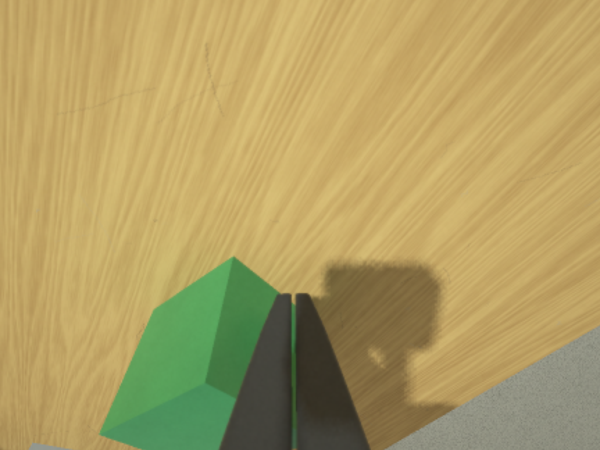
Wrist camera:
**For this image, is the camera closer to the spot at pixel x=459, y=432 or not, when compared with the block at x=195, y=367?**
no

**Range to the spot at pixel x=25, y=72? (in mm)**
approximately 87 mm

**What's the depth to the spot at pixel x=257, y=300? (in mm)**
approximately 127 mm

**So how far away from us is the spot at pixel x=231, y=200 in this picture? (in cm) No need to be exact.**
approximately 11 cm

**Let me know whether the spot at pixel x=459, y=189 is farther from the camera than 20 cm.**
no

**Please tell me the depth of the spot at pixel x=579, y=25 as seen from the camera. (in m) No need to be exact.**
approximately 0.08 m

